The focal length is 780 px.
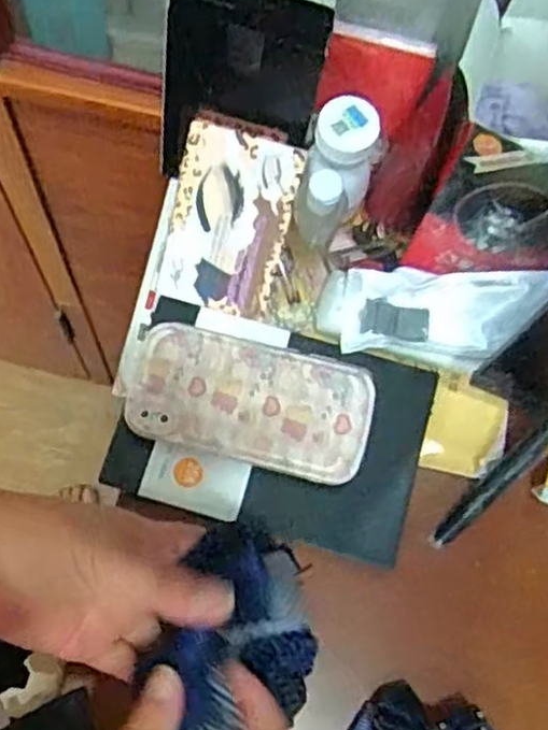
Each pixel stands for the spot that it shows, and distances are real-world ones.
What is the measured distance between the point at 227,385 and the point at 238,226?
11.4 cm

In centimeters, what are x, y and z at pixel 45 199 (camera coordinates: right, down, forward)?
(-23.2, -16.6, 79.4)

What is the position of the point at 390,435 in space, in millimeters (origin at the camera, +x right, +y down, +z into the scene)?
(83, 52, 565)

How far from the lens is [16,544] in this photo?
0.33 meters

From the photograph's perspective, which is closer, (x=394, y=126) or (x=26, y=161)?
(x=394, y=126)

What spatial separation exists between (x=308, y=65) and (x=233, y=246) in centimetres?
12.5

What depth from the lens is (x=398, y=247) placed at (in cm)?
60.5

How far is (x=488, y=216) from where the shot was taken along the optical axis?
1.616 feet

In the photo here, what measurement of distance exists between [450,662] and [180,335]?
294 mm

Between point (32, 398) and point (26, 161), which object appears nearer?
point (26, 161)

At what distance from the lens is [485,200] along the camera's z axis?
1.582 feet

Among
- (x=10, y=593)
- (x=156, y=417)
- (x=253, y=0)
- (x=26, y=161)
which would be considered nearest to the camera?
(x=10, y=593)

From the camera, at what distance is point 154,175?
0.71 meters

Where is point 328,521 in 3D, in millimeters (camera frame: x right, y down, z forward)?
(38, 111, 541)

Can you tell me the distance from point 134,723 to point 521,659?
326mm

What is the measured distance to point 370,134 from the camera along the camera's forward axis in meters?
0.51

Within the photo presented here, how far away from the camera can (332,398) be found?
53.2 centimetres

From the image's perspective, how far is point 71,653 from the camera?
0.37m

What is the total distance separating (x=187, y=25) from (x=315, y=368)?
22.9cm

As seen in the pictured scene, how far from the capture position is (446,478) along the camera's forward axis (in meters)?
0.55

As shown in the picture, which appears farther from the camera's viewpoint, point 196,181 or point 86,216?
point 86,216

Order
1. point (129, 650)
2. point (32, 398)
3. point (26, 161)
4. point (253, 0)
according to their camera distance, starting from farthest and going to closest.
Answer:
point (32, 398) → point (26, 161) → point (253, 0) → point (129, 650)

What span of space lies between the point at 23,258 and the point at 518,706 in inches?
28.79
